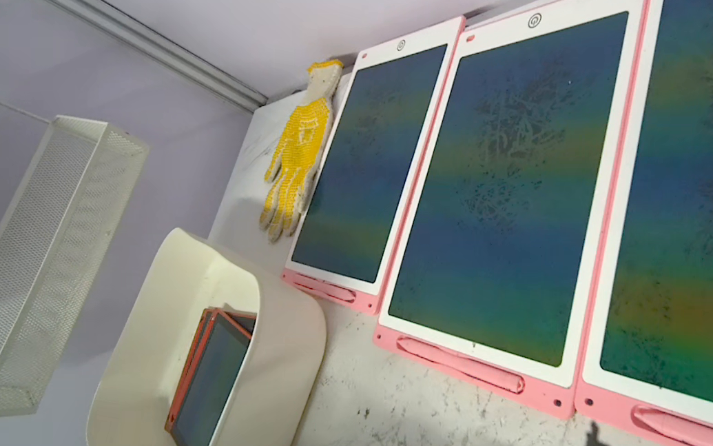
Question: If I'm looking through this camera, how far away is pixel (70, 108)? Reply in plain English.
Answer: It's 78.5 centimeters away.

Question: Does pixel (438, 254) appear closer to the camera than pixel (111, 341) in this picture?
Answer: Yes.

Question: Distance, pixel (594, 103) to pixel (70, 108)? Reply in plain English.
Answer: ~75.2 centimeters

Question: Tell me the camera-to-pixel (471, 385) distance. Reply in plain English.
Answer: Roughly 30.7 centimeters from the viewpoint.

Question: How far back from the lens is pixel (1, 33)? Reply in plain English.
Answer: The depth is 75.0 centimeters.

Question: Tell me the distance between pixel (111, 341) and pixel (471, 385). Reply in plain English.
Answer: Roughly 66.1 centimeters.

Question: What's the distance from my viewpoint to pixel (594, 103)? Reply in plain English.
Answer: Somewhere near 29.1 centimeters.

